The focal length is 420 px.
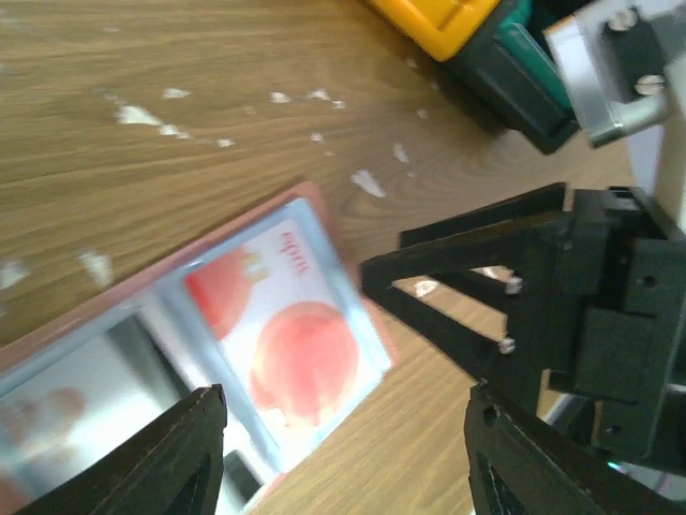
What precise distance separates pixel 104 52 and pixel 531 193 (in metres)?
0.178

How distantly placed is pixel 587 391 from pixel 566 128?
0.745 ft

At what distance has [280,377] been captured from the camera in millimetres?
175

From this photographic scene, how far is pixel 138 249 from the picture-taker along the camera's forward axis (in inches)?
6.10

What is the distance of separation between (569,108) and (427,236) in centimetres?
17.0

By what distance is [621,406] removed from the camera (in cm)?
11.6

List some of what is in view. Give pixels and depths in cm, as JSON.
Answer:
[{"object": "carded sleeve", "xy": [285, 344], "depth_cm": 17.8}]

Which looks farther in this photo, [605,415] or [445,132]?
[445,132]

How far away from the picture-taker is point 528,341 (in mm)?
129

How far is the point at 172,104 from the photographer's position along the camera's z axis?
0.167m

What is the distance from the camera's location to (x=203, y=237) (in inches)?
6.70

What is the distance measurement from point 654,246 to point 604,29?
65mm

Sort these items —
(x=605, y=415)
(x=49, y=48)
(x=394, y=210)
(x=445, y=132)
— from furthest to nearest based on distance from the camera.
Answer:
(x=445, y=132)
(x=394, y=210)
(x=49, y=48)
(x=605, y=415)

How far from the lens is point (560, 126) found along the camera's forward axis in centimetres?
28.8

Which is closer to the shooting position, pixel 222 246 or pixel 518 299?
pixel 518 299

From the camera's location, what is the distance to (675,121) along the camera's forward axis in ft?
0.385

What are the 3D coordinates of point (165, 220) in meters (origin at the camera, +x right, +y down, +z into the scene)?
(-0.068, -0.016, 0.162)

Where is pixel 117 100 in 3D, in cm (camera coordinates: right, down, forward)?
(-8.3, -6.0, 15.5)
